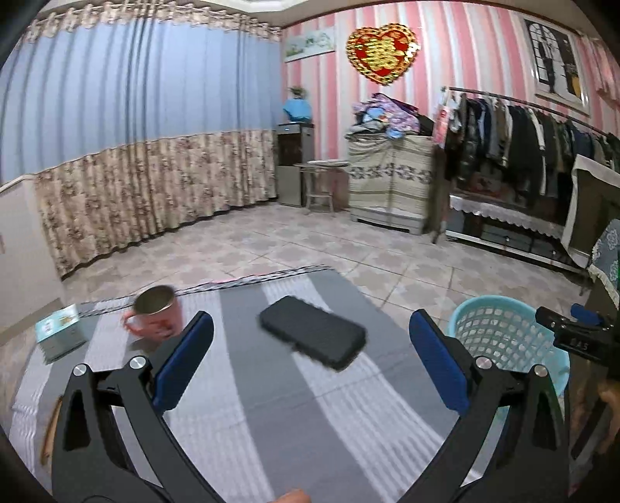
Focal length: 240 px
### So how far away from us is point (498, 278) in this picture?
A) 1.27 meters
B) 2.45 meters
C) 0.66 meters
A

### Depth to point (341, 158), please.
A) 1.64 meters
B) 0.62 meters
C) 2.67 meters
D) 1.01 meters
C

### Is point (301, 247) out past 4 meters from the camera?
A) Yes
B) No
B

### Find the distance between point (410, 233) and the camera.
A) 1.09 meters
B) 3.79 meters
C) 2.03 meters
C

